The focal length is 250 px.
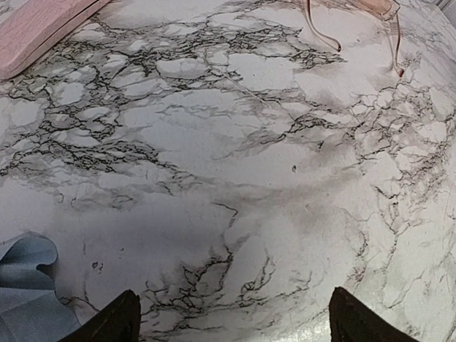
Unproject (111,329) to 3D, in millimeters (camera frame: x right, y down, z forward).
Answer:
(-41, 55, 67)

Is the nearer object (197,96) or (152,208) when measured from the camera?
(152,208)

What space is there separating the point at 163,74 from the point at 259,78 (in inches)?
2.98

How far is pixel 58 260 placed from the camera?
0.124m

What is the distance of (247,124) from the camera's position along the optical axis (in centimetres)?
17.3

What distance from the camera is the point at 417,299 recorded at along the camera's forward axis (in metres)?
0.150

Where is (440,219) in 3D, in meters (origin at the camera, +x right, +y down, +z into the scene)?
(0.211, 0.047, 0.179)

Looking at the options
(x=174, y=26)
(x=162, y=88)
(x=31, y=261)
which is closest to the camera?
(x=31, y=261)

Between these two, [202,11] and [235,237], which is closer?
[235,237]

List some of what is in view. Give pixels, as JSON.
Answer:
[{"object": "light blue cloth", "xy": [23, 287]}]

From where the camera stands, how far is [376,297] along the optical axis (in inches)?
5.77

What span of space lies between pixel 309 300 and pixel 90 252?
0.143 metres

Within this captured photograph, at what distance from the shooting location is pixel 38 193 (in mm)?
134

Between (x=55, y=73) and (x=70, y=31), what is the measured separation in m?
0.055

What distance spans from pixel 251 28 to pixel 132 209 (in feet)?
0.627

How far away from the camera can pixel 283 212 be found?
157 mm

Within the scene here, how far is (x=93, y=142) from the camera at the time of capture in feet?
0.497

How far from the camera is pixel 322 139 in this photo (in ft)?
0.592
